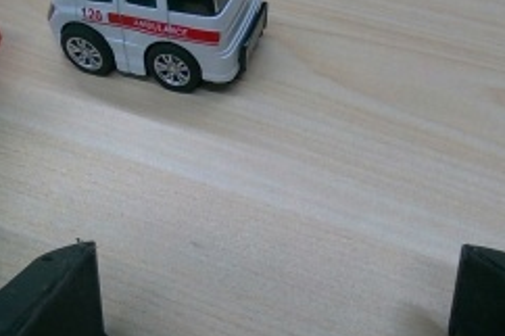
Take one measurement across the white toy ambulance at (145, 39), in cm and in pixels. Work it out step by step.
Real size ≈ 5.9 cm
Opposite edges: (61, 39), (257, 39)
Size in the image = 257 − 61 = 196 px
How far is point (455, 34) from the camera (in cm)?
15.5
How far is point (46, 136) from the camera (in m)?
0.131
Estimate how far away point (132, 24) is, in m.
0.126
